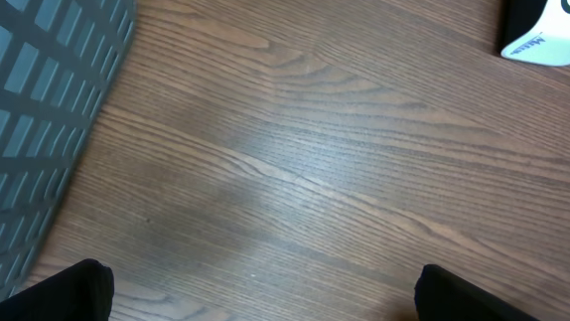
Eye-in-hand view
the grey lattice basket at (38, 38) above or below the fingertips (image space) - above
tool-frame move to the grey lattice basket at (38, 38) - 11.7 centimeters to the left, 5.8 centimeters up and 10.9 centimeters forward
